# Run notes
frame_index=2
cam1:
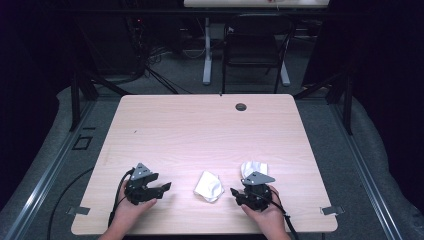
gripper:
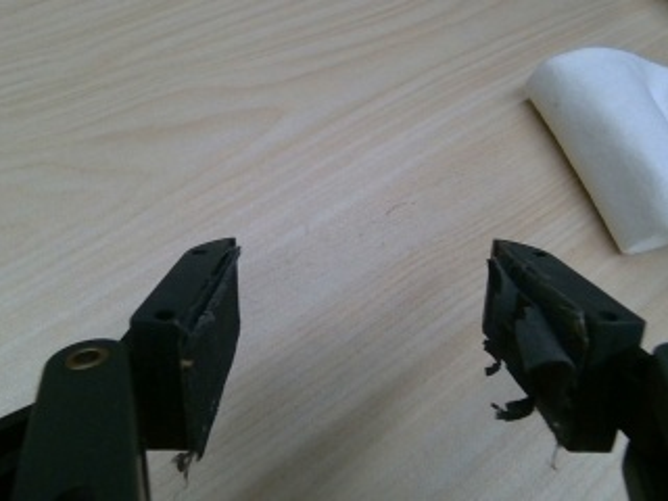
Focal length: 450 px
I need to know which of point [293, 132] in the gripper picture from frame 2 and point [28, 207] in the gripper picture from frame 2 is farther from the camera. point [293, 132] in the gripper picture from frame 2
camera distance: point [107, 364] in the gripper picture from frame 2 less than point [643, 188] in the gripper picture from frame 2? yes
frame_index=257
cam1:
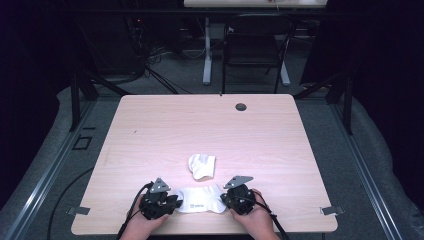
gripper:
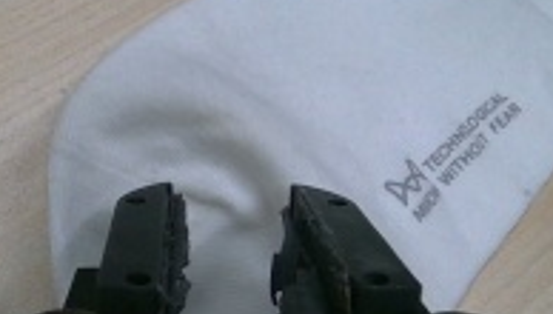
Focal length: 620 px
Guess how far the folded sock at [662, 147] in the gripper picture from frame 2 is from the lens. Close to 15.2 centimeters.
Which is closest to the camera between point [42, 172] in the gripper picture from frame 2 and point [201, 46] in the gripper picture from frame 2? point [42, 172] in the gripper picture from frame 2
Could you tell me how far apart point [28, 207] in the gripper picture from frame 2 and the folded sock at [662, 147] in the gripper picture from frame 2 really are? The distance is about 20.6 centimeters.
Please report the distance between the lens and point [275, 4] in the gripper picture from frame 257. Approximately 14.4 centimeters.
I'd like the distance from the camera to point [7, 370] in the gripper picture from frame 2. Roughly 11.1 centimeters.
